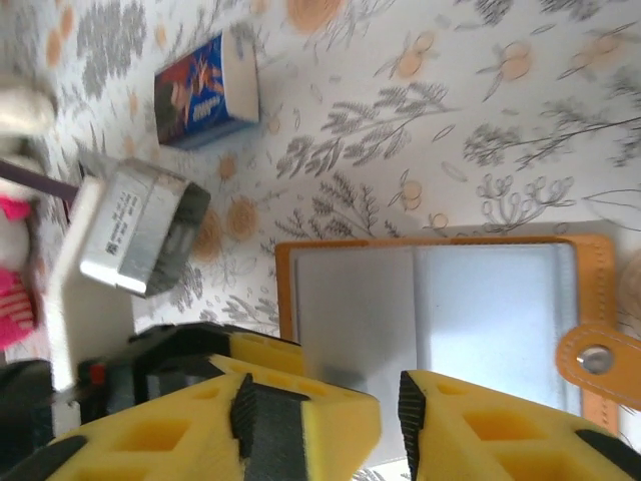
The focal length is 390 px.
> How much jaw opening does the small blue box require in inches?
2.1 inches.
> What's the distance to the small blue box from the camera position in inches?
9.1 inches.
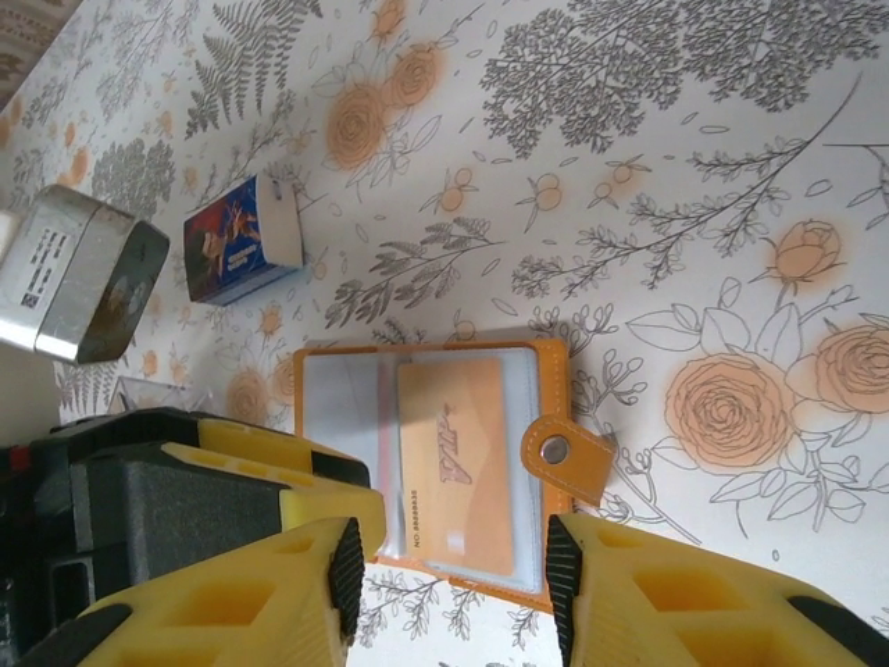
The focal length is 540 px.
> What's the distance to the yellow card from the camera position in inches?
8.9 inches.
